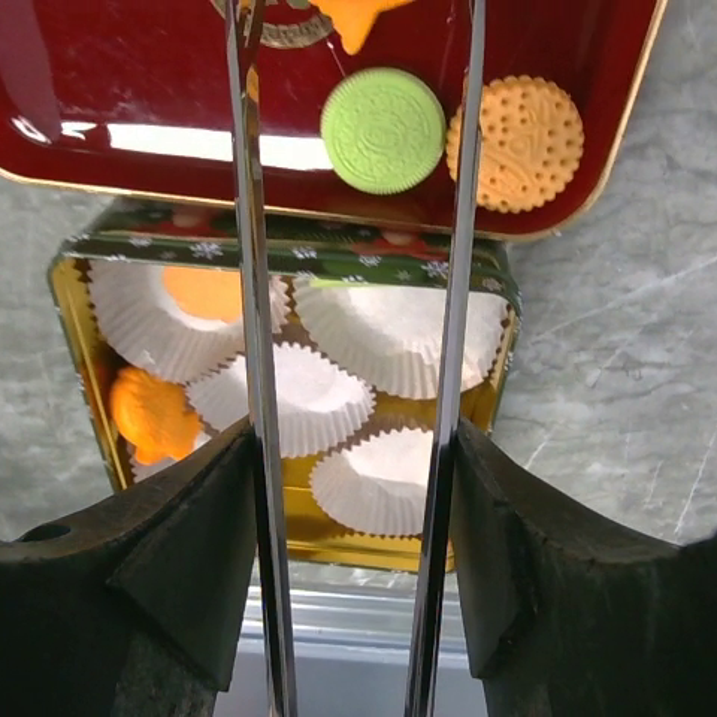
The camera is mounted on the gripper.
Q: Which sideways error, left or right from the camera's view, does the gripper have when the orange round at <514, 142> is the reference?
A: Left.
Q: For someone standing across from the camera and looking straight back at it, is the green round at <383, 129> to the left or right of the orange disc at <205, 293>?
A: Left.
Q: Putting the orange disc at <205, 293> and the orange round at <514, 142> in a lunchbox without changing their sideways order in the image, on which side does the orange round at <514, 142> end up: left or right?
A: Right.
